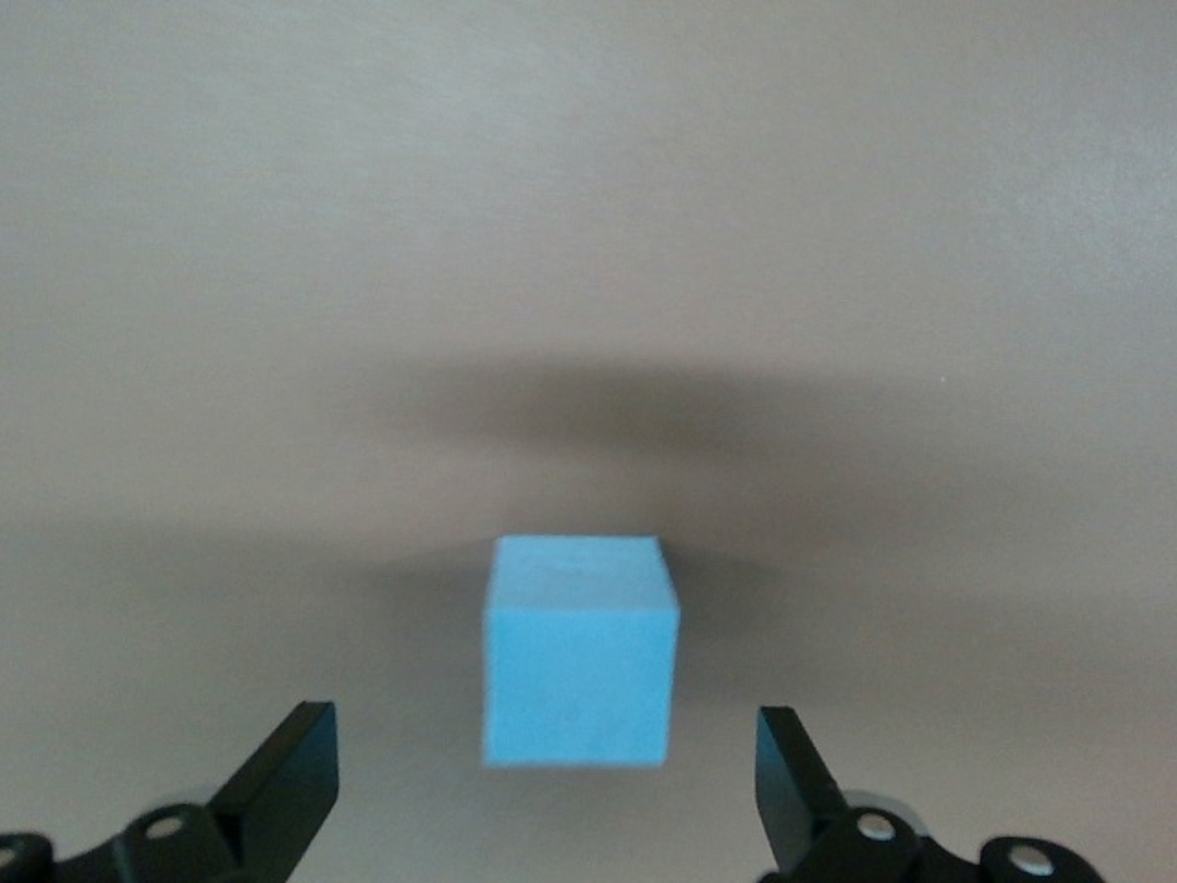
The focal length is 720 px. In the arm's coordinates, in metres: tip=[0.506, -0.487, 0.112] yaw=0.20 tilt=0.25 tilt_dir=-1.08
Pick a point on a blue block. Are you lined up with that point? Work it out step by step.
Blue block: at (582, 607)
Going straight down, the gripper lands at: (546, 619)
Error right in the image: about 0.011 m
Error up in the image: about 0.003 m
Image right, in the arm's axes = (cos(yaw), sin(yaw)) = (cos(0.20), sin(0.20)) = (0.980, 0.199)
Image up, in the arm's axes = (-sin(yaw), cos(yaw)) = (-0.199, 0.980)
Move = error right * image right + error up * image up = 0.011 * (0.980, 0.199) + 0.003 * (-0.199, 0.980) = (0.010, 0.005) m
Goal = tip + move = (0.506, -0.487) + (0.010, 0.005) = (0.516, -0.482) m
Distance to move = sqrt(0.010^2 + 0.005^2) = 0.011 m
Lined up (within 0.02 m)? 0.011 < 0.02, so yes
